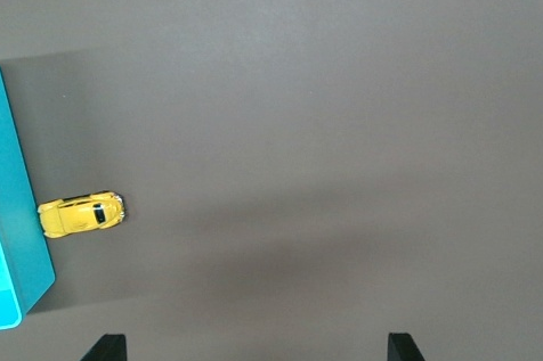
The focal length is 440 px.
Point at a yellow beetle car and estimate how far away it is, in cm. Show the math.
Location: (94, 211)
Opposite edges: (41, 221), (124, 206)
Size in the image = sqrt((124 - 41)**2 + (221 - 206)**2) = 84 px
Actual size ~ 10.9 cm
Distance = focal length * actual size / size in the image = 440 * 10.9 / 84 = 57.1 cm
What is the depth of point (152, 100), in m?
0.567
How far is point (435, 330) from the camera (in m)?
0.642
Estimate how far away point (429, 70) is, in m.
0.568
